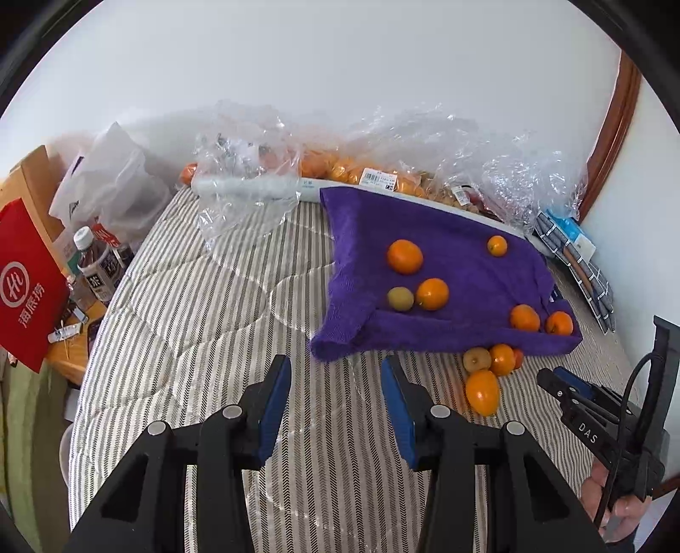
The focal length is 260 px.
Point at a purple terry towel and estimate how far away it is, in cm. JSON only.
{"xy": [487, 285], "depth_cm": 30.2}
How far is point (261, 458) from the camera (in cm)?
6.4
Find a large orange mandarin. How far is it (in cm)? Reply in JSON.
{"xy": [404, 256], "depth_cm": 26.8}
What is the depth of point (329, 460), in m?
0.16
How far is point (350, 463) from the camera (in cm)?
15.6
